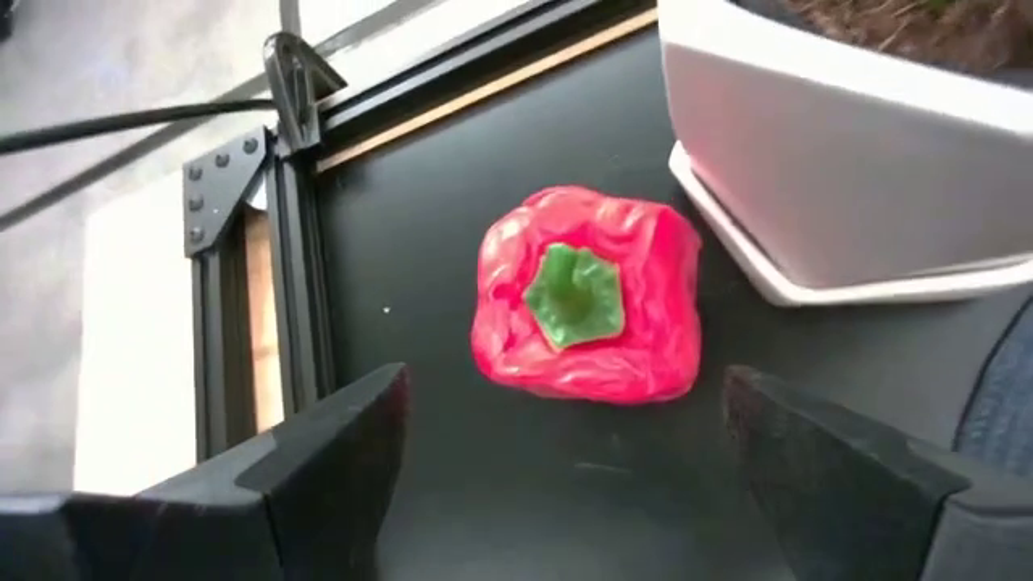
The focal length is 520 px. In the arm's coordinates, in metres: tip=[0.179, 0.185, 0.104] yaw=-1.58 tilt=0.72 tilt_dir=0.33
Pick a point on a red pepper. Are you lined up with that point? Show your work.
Red pepper: at (589, 315)
Going straight down, the gripper lands at: (598, 406)
Error right in the image ≈ 0.001 m
Error up in the image ≈ 0.023 m
Image right, in the arm's axes = (cos(yaw), sin(yaw)) = (cos(-1.58), sin(-1.58)) = (-0.009, -1.000)
Image up, in the arm's axes = (-sin(yaw), cos(yaw)) = (1.000, -0.009)
Move = error right × image right + error up × image up = 0.001 × (-0.009, -1.000) + 0.023 × (1.000, -0.009) = (0.023, -0.001) m
New position = tip + move = (0.179, 0.185) + (0.023, -0.001) = (0.202, 0.184) m
Length of the move = √(0.023² + (-0.001)²) = 0.023 m
Lined up (within 0.02 m)? 0.023 ≥ 0.02, so no
